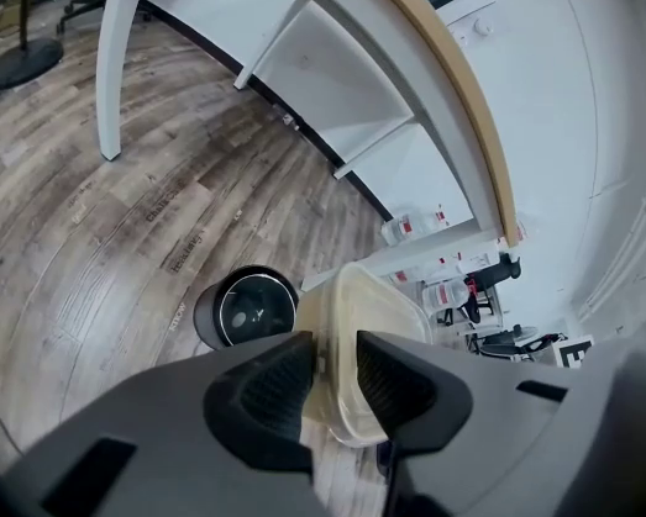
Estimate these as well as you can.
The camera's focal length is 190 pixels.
Q: How far from the camera would you say the point at (187,115) is?
A. 66.3 centimetres B. 33.8 centimetres C. 130.2 centimetres D. 17.2 centimetres
A: A
Q: How far is the point at (299,132) from where the picture was taken?
A. 79.4 centimetres B. 126.1 centimetres
A: B
Q: Is the point at (398,163) in front of the point at (329,109), as seen from the camera?
A. No B. Yes
A: A
